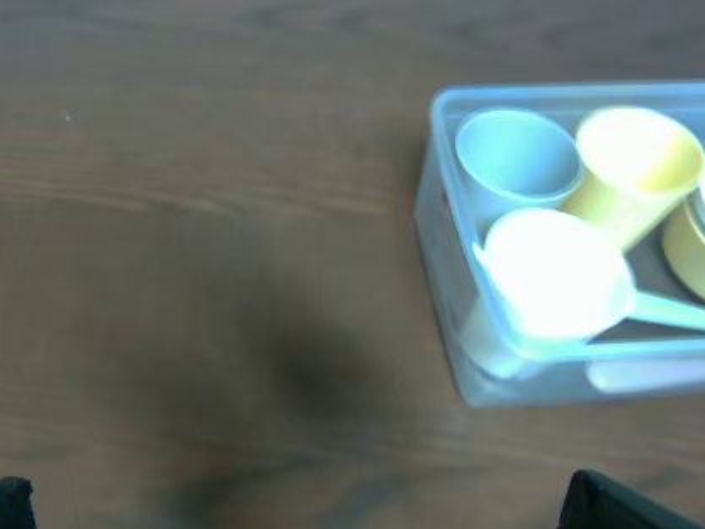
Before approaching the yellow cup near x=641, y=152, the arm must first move 9.0 inches right and 0.2 inches up.
